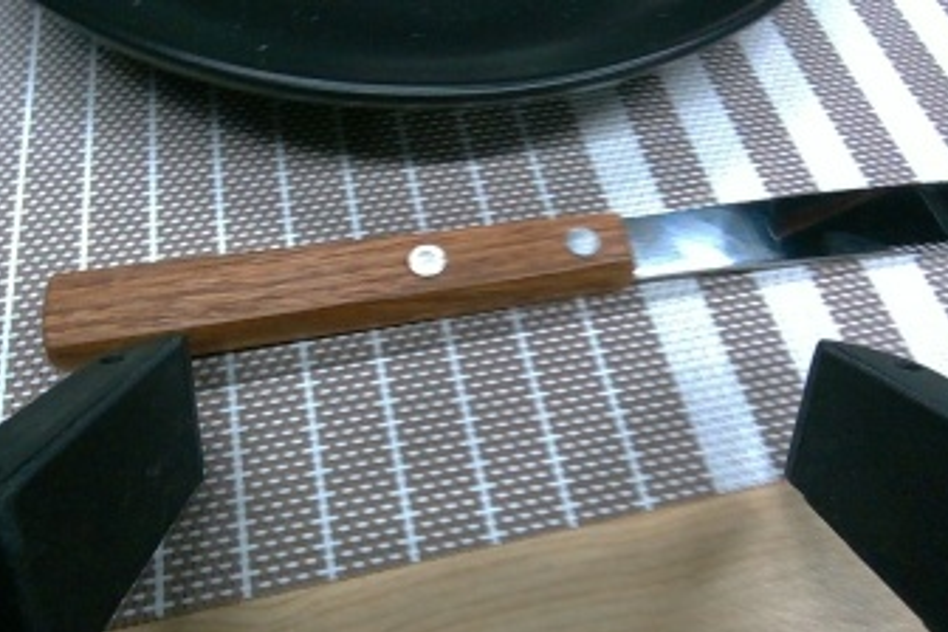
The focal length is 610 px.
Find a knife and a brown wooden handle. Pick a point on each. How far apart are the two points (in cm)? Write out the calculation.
Knife: pixel (323, 289), depth ≈ 10.0 cm
Brown wooden handle: pixel (286, 294), depth ≈ 9.9 cm
Difference across the image ≈ 0.6 cm
Depth difference = 10.0 − 9.9 = 0.1 cm
Total distance = √(difference across the image² + depth difference²) = √(0.6² + 0.1²) = 0.6 cm
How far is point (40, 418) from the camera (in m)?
0.062
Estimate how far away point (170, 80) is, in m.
0.133
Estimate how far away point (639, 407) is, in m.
0.106
